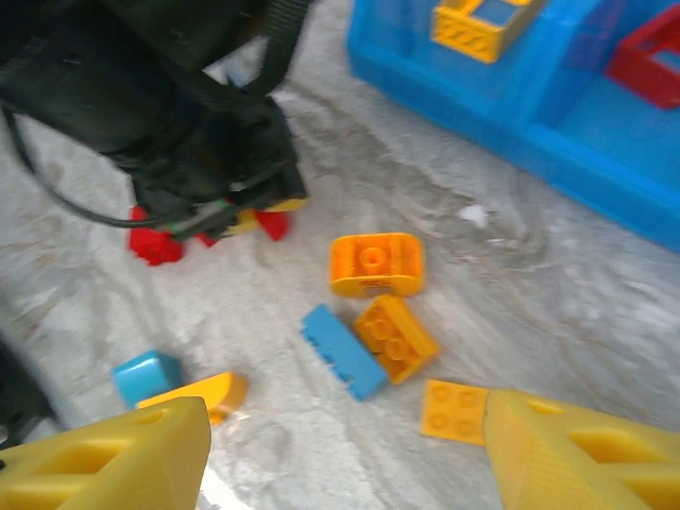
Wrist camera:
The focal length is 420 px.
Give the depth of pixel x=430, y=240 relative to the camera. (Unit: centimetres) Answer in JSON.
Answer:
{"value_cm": 31.2}
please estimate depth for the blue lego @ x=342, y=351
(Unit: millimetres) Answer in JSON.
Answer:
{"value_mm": 255}
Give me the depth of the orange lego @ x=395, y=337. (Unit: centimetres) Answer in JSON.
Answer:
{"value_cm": 25.9}
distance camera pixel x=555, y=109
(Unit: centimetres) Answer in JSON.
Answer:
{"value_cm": 29.8}
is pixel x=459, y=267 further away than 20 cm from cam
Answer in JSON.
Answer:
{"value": true}
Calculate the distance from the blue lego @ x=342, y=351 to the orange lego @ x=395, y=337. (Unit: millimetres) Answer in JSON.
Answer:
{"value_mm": 34}
